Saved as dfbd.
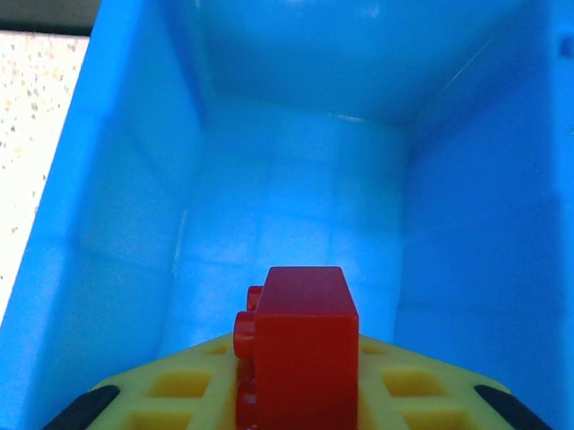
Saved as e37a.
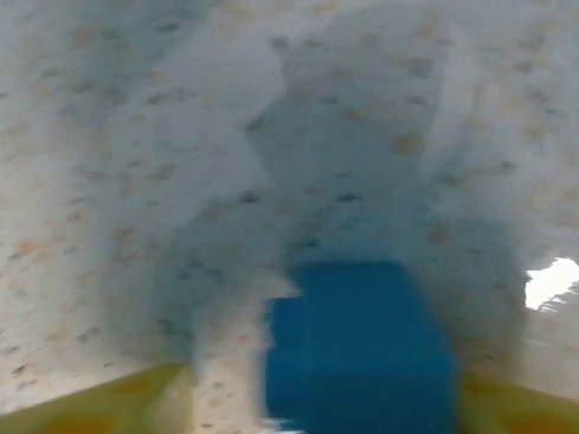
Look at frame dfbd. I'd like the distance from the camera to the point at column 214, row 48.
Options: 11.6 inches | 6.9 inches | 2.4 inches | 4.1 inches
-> 6.9 inches
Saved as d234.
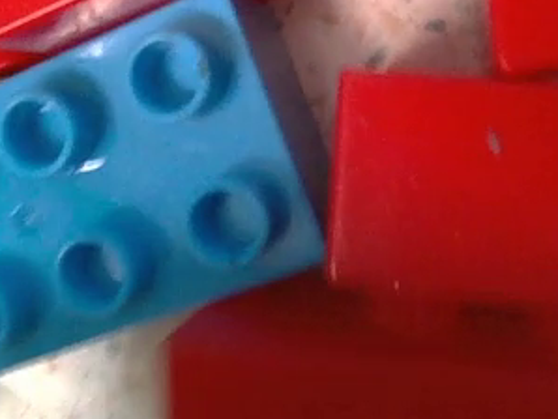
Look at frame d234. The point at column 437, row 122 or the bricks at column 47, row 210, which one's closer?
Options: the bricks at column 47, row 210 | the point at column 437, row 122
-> the point at column 437, row 122
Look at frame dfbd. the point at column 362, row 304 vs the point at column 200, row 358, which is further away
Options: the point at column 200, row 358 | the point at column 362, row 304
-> the point at column 362, row 304
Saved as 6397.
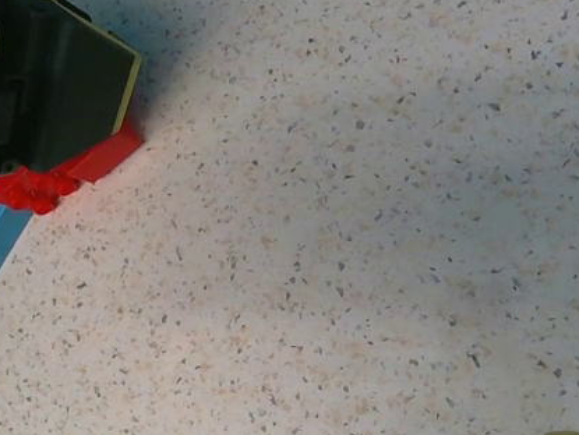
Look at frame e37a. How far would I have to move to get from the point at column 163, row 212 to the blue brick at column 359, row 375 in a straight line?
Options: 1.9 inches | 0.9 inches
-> 1.9 inches
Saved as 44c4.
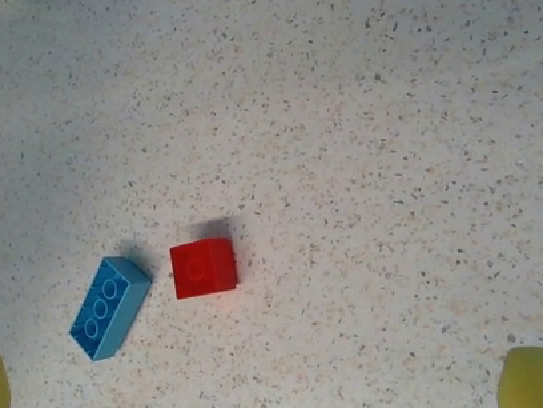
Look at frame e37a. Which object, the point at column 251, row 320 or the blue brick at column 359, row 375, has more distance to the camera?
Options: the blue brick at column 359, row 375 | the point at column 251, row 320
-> the point at column 251, row 320
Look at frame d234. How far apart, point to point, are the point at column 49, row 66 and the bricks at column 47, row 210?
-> 0.6 inches
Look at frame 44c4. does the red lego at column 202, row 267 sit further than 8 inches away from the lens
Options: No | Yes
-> Yes
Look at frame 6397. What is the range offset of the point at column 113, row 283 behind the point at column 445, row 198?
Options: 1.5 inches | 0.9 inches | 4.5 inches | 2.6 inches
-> 1.5 inches
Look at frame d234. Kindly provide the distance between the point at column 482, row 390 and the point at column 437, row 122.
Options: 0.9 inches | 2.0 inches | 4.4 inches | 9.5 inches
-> 0.9 inches
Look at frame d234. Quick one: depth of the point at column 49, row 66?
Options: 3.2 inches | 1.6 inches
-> 3.2 inches
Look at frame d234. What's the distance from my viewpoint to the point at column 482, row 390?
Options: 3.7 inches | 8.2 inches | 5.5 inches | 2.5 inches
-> 2.5 inches
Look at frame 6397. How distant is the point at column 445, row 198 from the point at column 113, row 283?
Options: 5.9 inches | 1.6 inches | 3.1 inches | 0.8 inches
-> 5.9 inches
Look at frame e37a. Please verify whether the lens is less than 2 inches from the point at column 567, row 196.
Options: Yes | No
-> No
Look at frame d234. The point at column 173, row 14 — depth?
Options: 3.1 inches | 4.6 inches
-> 3.1 inches
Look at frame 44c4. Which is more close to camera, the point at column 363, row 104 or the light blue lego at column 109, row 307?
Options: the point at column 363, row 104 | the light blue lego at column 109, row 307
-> the point at column 363, row 104
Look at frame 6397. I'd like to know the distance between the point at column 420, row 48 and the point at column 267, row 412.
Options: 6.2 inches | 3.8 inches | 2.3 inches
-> 6.2 inches
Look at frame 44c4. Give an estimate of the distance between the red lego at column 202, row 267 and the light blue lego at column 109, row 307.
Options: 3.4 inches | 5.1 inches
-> 3.4 inches
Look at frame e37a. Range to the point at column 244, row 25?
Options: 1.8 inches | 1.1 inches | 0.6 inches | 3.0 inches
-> 3.0 inches
